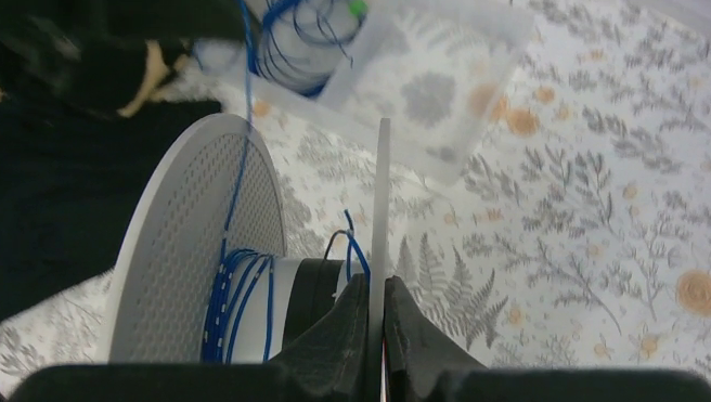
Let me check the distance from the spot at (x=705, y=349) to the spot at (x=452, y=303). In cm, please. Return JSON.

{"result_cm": 22.1}

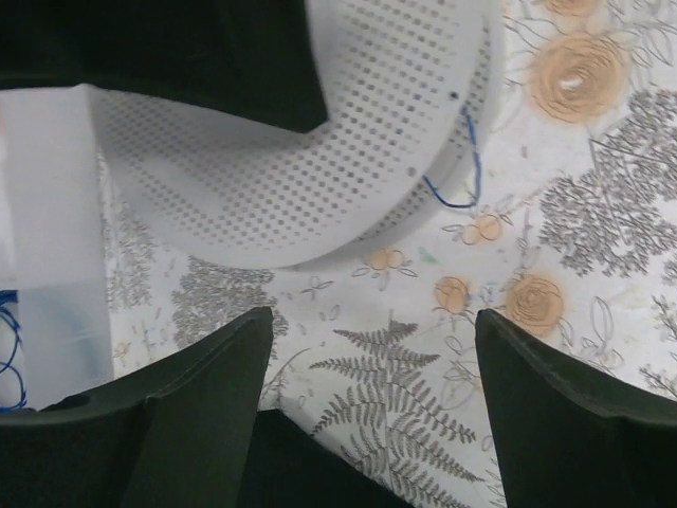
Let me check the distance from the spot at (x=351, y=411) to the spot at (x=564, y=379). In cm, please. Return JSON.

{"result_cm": 18.9}

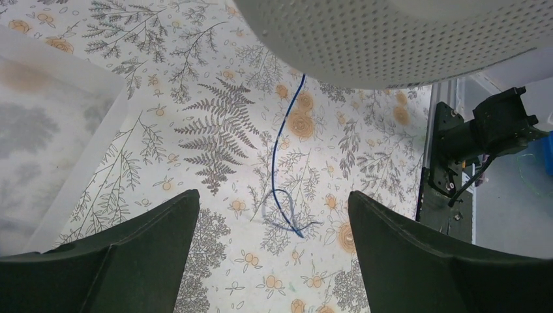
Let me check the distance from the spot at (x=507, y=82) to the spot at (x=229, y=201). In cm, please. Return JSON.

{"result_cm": 79.4}

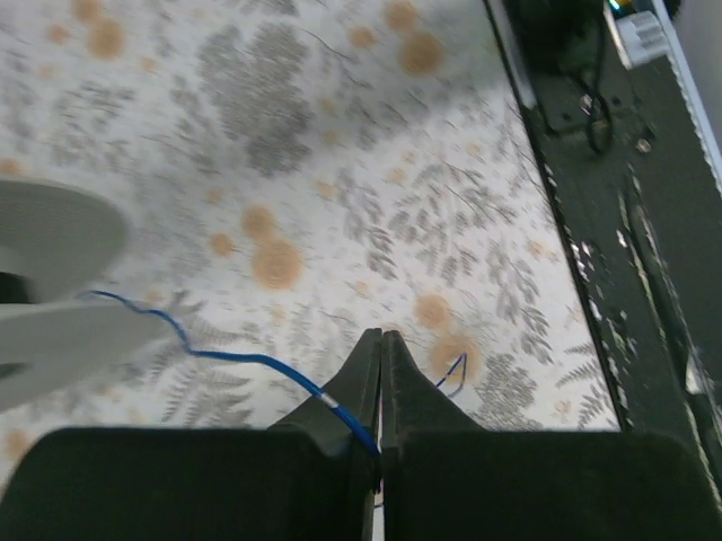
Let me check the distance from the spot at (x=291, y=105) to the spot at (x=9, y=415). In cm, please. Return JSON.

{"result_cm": 39.3}

